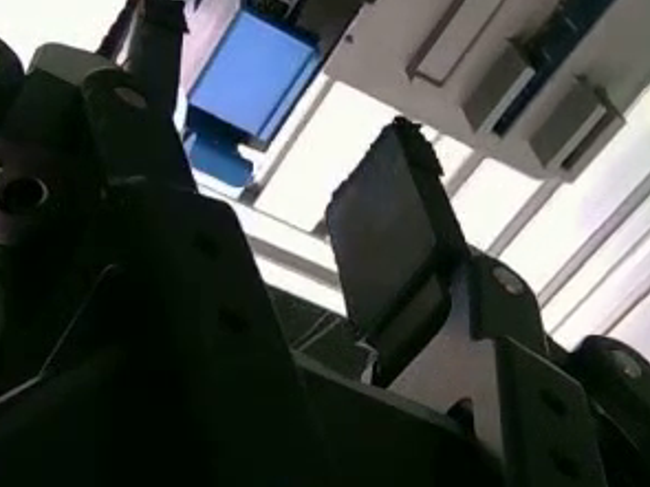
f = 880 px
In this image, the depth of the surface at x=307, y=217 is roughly 41.8 centimeters.
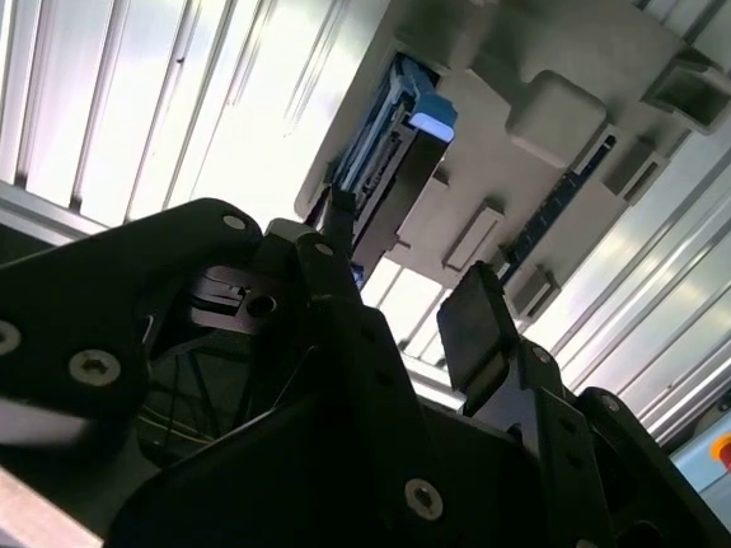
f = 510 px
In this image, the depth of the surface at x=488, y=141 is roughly 33.5 centimeters.
